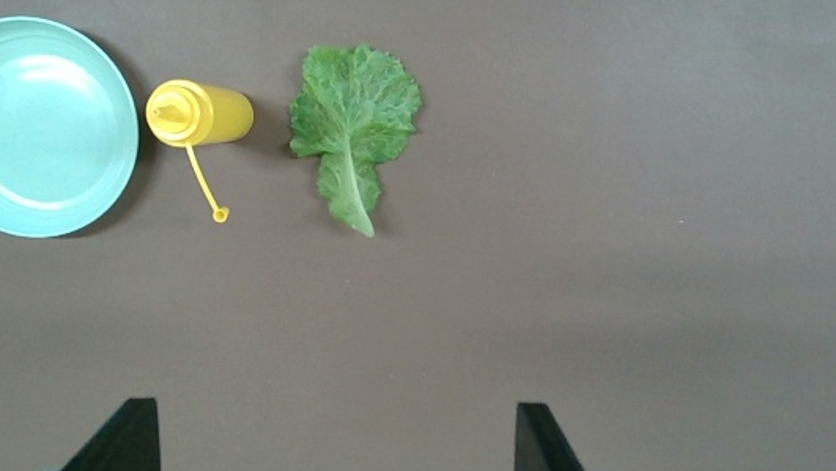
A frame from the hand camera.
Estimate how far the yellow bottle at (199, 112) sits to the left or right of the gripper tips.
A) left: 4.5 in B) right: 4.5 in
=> A
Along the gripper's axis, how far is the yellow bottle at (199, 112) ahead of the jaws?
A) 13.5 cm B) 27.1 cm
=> B
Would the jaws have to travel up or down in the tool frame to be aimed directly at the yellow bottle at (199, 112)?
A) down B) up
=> B
